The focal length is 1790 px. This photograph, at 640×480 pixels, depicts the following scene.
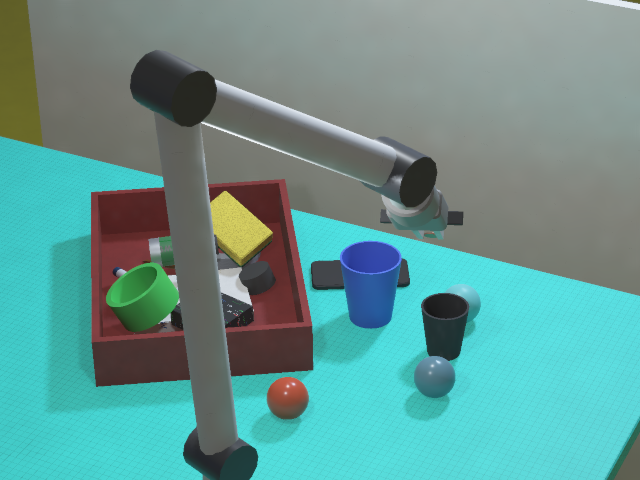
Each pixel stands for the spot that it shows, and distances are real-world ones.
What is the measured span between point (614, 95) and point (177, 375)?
824 mm

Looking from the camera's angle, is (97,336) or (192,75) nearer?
(192,75)

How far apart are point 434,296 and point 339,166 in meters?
0.622

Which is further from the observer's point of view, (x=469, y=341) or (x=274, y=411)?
(x=469, y=341)

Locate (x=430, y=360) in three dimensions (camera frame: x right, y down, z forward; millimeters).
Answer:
(148, 162, 2400)

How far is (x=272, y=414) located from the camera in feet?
7.861

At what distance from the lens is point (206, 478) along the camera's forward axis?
2.083m

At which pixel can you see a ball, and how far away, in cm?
[287,398], 235.1 cm

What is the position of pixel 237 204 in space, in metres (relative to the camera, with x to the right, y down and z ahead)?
(-0.124, -0.053, 2.683)

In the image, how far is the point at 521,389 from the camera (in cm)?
243.6

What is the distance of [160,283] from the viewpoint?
2.492 meters

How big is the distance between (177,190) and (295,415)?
0.601 metres

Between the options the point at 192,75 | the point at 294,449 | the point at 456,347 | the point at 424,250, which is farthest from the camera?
the point at 424,250

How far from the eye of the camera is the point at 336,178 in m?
3.082

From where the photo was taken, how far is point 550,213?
291.7 centimetres

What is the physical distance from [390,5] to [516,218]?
41.1cm

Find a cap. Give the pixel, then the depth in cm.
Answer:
[257,277], 260.5 cm

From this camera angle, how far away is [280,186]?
275.6 centimetres

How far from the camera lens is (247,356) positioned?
8.051 feet
